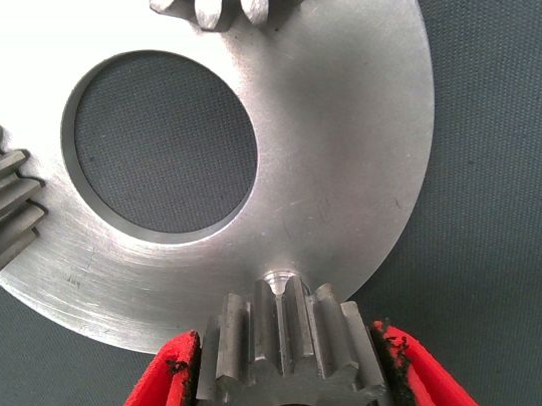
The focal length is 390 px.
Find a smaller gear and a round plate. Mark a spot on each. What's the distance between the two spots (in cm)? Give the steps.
Smaller gear: at (291, 386), depth ≈ 7.3 cm
Round plate: at (347, 150), depth ≈ 9.7 cm
Difference in the image plane ≈ 5.3 cm
Depth difference = 9.7 - 7.3 = 2.4 cm
Straight-line distance = sqrt(difference in the image plane^2 + depth difference^2) = sqrt(5.3^2 + 2.4^2) = 5.8 cm
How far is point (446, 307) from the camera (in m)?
0.13
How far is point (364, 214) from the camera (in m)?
0.10
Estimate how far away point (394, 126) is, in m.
0.09
